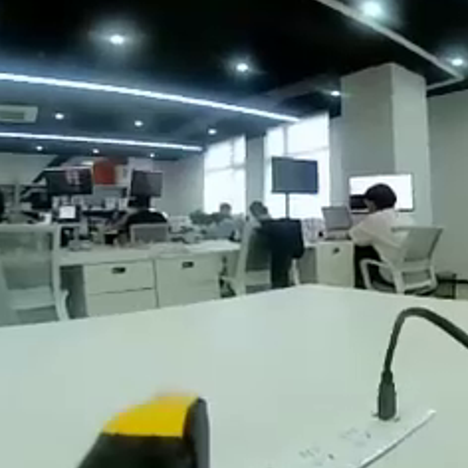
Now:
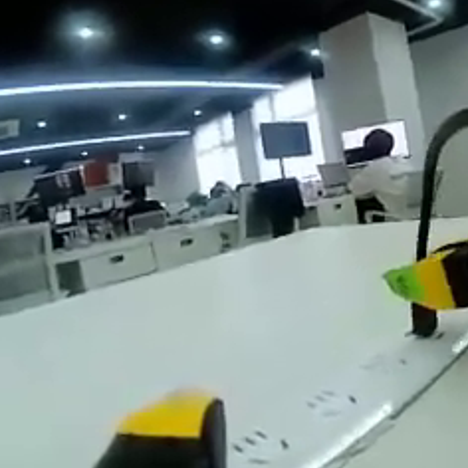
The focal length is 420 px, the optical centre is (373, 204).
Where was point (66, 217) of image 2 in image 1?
[71, 212]
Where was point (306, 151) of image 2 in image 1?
[313, 190]
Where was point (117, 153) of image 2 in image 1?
[128, 157]
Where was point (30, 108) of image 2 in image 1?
[51, 98]
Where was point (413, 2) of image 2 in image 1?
[436, 58]
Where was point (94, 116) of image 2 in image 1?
[111, 117]
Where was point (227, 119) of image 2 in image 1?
[239, 142]
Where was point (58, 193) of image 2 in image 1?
[66, 187]
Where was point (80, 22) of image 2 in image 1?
[112, 28]
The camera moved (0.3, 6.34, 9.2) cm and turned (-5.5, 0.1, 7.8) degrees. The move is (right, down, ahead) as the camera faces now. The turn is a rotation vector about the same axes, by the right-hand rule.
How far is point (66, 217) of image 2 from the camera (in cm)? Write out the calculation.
Match in image 1: (71, 212)
Lens distortion: too large to triangulate
Estimated depth ≈ 356.0 cm
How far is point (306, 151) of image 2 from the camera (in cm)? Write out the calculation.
Match in image 1: (313, 190)
Lens distortion: small
Without the rotation = (313, 190) rotated by (5.5, -0.1, -7.8) degrees = (308, 158)
Shift in y = 158 - 151 = 7 px, too small to triangulate
Estimated depth ≈ 402.3 cm
